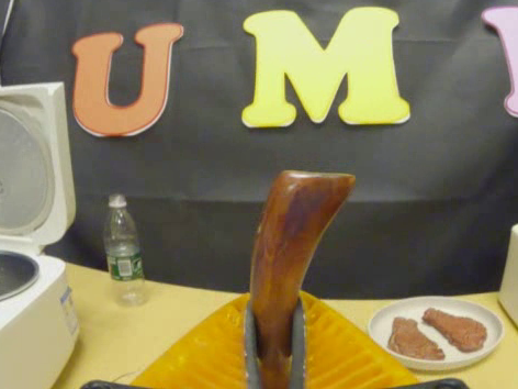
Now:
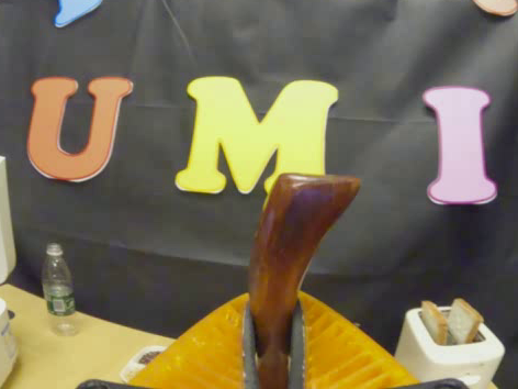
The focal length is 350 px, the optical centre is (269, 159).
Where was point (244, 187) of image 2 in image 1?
[316, 116]
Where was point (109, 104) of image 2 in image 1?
[159, 51]
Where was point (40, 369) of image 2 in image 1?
[104, 348]
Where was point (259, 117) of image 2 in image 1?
[323, 44]
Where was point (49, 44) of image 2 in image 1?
[87, 5]
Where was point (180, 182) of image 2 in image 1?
[247, 119]
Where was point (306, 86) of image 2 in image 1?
[366, 12]
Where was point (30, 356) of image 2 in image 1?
[92, 333]
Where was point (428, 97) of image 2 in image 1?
[487, 16]
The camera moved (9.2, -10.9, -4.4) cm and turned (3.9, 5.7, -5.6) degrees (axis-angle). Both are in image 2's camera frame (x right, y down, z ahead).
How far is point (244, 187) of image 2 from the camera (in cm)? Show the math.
Same point in image 1: (316, 116)
Lens distortion: too large to triangulate
Depth by eye: about 75.6 cm
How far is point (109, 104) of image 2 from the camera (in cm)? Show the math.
Same point in image 1: (159, 51)
Lens distortion: too large to triangulate
Depth by eye: about 77.8 cm
